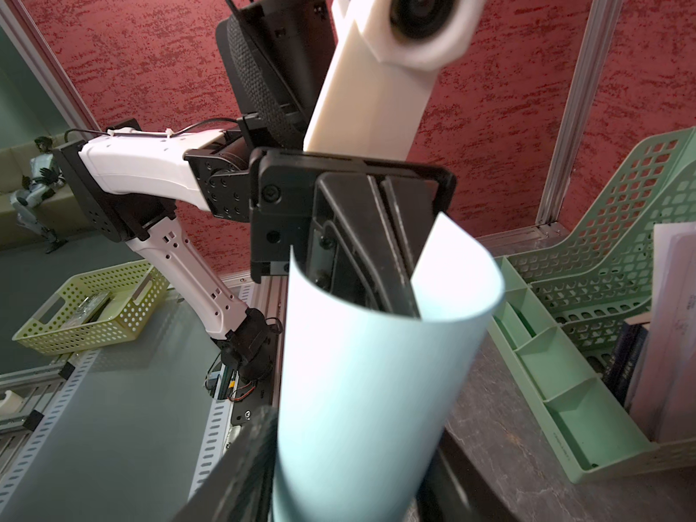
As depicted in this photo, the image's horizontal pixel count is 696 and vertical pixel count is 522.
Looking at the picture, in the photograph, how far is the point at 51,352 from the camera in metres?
0.707

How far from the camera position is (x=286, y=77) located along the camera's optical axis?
0.169 meters

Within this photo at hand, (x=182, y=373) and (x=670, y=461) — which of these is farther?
(x=182, y=373)

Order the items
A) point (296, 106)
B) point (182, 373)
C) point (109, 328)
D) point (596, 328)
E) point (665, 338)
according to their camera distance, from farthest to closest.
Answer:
point (109, 328) > point (182, 373) > point (596, 328) > point (665, 338) > point (296, 106)

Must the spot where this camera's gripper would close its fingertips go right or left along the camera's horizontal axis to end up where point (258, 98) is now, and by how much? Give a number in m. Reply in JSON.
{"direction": "left", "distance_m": 0.055}

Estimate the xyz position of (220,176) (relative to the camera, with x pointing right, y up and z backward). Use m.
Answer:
(-0.099, 0.062, -0.224)

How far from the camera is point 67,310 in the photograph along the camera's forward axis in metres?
0.783

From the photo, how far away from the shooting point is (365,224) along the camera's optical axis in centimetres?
10.3

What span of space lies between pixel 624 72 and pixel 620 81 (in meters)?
0.015

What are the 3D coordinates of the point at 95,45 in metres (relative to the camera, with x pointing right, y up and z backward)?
(-0.455, 0.362, -0.504)

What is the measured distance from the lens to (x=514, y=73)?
1.991 feet

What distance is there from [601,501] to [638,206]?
17.67 inches

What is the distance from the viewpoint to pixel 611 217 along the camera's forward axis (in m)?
0.547

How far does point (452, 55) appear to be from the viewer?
0.094m

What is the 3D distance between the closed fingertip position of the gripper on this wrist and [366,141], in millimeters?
105

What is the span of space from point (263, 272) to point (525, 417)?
496 millimetres

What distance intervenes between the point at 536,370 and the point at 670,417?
0.146 meters

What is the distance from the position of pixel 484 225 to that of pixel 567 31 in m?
0.415

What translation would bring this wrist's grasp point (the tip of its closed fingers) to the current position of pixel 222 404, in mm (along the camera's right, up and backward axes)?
(-235, -204, -456)

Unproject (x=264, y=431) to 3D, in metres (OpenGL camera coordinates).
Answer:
(-0.023, -0.044, -0.082)

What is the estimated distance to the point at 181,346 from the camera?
0.670m

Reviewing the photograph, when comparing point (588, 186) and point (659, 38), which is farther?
point (588, 186)

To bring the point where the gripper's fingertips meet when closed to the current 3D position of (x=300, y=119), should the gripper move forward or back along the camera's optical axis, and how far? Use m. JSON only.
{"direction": "forward", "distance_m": 0.082}

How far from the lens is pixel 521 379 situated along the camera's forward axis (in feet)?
1.599

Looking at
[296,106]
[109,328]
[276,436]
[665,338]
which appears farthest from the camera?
[109,328]

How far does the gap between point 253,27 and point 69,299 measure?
3.256ft
